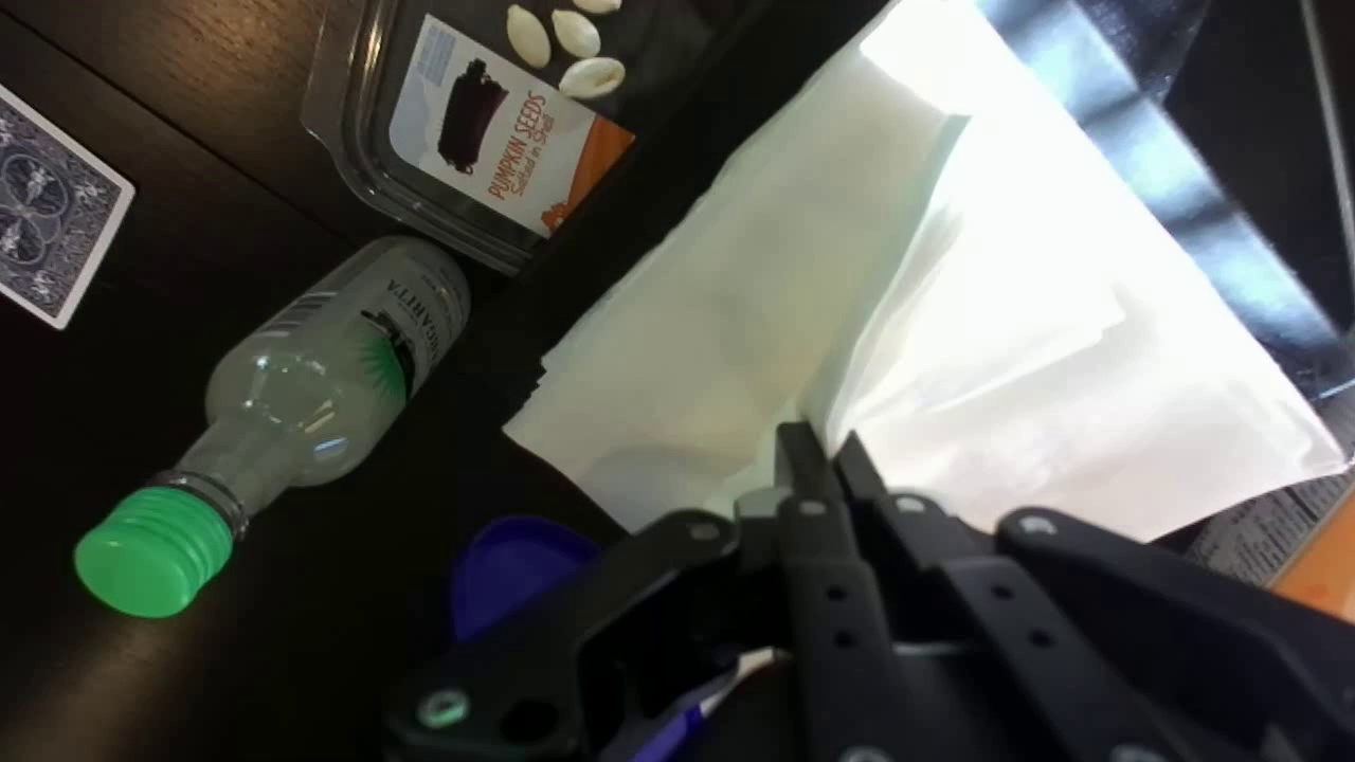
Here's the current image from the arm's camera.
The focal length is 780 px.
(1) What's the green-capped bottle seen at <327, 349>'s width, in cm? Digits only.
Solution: 4.2
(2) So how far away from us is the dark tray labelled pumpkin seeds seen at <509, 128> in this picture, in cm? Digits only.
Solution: 26.9
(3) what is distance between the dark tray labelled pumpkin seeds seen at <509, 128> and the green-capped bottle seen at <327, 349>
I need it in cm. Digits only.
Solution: 10.2
